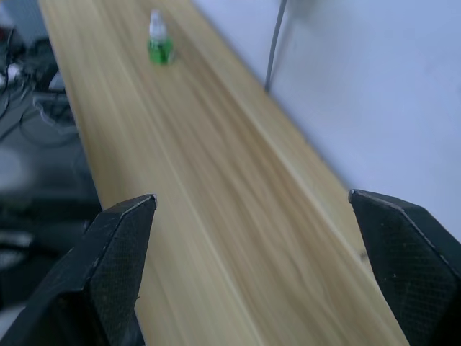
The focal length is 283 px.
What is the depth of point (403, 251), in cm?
7.2
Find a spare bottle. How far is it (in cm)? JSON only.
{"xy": [159, 44], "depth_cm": 50.5}
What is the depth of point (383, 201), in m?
0.08
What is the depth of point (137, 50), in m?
0.56
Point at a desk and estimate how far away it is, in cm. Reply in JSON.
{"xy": [237, 238], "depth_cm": 35.9}
